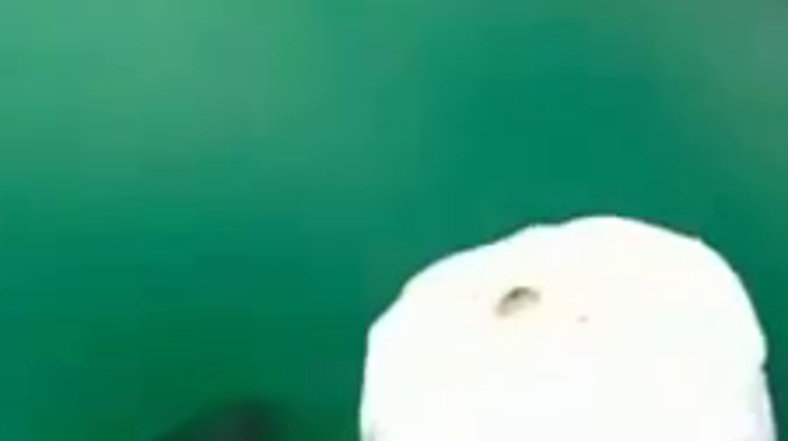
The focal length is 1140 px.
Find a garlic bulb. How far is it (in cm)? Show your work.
Pixel: (565, 404)
Edge pixels: (362, 425), (772, 425)
Size in the image = 772 - 362 = 410 px
Actual size ≈ 3.0 cm
Distance = focal length × actual size / size in the image = 1140 × 3.0 / 410 = 8.3 cm
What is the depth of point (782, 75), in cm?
10.2
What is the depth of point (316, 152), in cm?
10.4
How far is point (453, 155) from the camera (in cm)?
10.4
